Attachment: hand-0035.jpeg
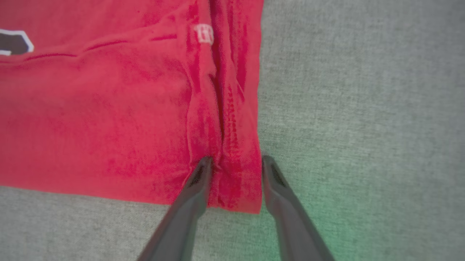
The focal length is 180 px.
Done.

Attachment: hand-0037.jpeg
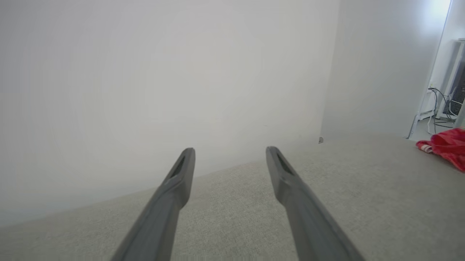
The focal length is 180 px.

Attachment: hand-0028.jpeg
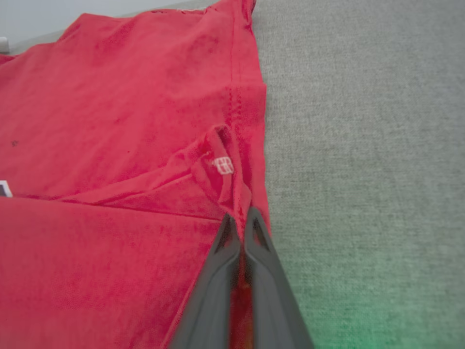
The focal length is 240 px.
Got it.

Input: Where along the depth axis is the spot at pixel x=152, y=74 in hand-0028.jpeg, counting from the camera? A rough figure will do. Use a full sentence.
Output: The distance from the camera to the spot at pixel x=152, y=74 in hand-0028.jpeg is 14 centimeters.
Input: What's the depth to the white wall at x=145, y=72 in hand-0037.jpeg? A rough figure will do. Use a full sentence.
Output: In camera coordinates, the white wall at x=145, y=72 in hand-0037.jpeg has a depth of 36 centimeters.
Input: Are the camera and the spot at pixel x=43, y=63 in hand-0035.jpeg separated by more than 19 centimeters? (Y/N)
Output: N
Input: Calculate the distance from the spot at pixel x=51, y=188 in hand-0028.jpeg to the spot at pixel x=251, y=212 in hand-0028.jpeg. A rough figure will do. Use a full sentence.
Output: The spot at pixel x=251, y=212 in hand-0028.jpeg lies at a distance from the spot at pixel x=51, y=188 in hand-0028.jpeg of about 11 centimeters.
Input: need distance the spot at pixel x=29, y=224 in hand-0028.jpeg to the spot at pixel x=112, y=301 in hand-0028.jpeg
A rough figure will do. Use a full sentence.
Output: The distance from the spot at pixel x=29, y=224 in hand-0028.jpeg to the spot at pixel x=112, y=301 in hand-0028.jpeg is 6 centimeters.
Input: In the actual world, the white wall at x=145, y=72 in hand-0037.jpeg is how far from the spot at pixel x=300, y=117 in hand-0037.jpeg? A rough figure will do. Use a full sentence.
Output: Between the white wall at x=145, y=72 in hand-0037.jpeg and the spot at pixel x=300, y=117 in hand-0037.jpeg, the distance is 48 centimeters.
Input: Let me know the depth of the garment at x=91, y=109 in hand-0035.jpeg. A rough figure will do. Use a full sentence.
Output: The garment at x=91, y=109 in hand-0035.jpeg lies at roughly 10 centimeters from the camera.
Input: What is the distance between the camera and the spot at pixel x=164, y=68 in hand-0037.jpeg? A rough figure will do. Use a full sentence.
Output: From the lens, the spot at pixel x=164, y=68 in hand-0037.jpeg is about 37 centimeters away.
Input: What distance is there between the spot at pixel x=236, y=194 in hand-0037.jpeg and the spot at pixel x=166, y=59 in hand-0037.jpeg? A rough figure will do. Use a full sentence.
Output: The spot at pixel x=236, y=194 in hand-0037.jpeg and the spot at pixel x=166, y=59 in hand-0037.jpeg sit about 30 centimeters from each other.
